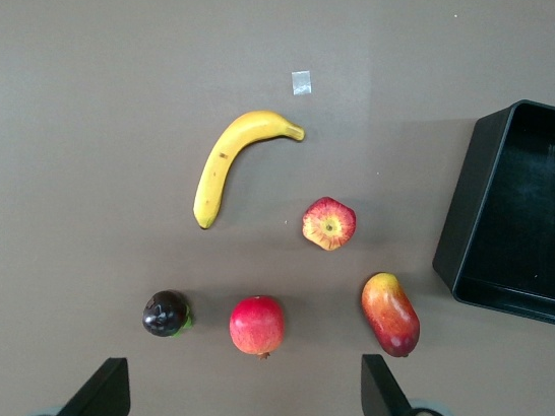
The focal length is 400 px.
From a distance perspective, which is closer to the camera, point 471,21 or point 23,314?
point 471,21

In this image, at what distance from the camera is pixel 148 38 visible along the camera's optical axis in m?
0.526

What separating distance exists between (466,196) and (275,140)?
25.7cm

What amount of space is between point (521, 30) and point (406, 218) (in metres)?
0.284

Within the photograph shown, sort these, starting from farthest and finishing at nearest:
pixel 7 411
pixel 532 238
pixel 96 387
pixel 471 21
pixel 7 411
pixel 532 238
pixel 471 21
pixel 96 387

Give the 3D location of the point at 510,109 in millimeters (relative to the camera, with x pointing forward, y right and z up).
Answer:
(436, 257, 109)

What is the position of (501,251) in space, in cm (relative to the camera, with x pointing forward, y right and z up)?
(55.7, 31.7, -6.1)

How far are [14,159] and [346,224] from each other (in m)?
0.471

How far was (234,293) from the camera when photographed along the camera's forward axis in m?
0.574

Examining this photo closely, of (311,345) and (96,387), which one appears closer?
(96,387)

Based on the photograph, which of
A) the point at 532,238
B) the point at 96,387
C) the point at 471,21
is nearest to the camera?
the point at 96,387

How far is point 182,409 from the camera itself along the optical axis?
604 mm

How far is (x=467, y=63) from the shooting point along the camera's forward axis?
0.523 meters

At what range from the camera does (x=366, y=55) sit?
524mm

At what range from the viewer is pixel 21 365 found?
0.599m

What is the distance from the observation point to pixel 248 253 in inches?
22.23

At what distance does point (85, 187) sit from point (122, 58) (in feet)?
0.610

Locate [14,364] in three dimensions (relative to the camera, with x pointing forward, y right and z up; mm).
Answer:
(599, -410, -245)

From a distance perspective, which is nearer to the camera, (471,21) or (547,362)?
(471,21)

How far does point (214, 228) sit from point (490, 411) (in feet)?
1.646

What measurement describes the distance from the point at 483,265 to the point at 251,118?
1.264ft

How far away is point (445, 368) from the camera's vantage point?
58.5cm

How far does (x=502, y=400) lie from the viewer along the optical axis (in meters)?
0.590
